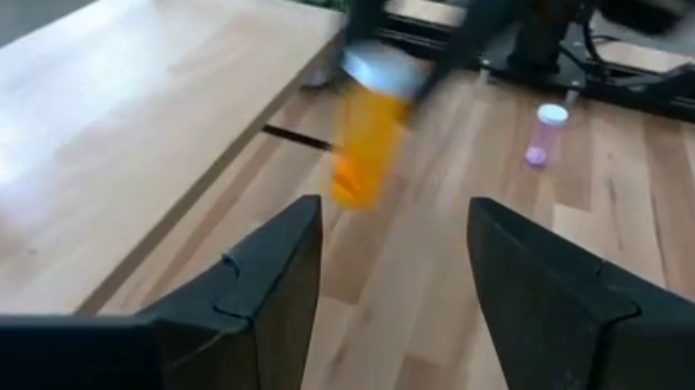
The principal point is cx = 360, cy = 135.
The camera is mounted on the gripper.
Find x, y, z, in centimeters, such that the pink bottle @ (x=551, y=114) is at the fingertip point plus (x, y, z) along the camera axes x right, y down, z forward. (17.3, -3.9, 36.2)
